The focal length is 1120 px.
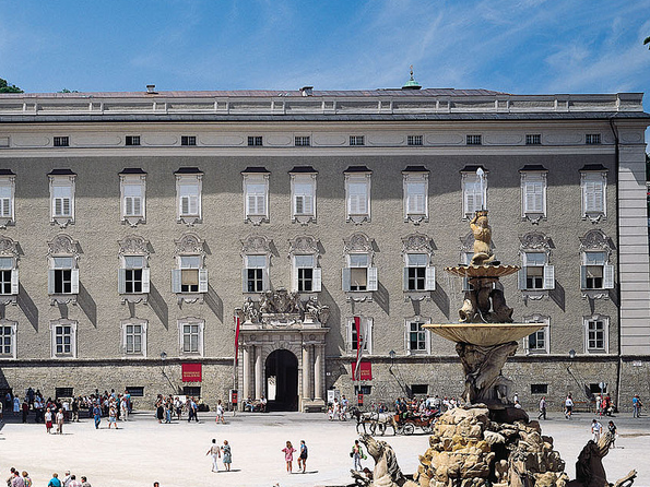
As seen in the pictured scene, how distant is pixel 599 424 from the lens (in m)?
51.4

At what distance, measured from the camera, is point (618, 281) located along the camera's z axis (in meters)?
62.8

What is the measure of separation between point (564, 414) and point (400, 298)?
10531 mm

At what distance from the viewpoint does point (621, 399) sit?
6261 cm

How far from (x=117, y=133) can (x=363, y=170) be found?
13632 mm

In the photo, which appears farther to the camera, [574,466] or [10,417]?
[10,417]

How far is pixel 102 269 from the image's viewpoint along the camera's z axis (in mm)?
59935

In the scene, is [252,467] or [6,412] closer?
[252,467]

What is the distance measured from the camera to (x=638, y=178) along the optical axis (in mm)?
62926

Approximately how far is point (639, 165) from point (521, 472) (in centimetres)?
3947

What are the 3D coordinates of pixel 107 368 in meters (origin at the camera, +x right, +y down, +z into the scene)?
(-11.67, 6.73, 59.56)

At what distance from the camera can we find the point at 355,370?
6029 centimetres

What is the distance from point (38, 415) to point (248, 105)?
20166 millimetres

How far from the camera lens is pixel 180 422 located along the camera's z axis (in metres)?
55.2

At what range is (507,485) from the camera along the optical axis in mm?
27186

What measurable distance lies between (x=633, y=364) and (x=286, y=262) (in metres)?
19.7

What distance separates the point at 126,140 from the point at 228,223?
7250 mm

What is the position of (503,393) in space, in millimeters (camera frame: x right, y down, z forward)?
(4674, 3952, 30027)

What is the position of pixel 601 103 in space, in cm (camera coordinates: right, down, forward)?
(1538, -785, 6345)

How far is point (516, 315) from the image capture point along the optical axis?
205 feet

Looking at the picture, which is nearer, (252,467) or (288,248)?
(252,467)
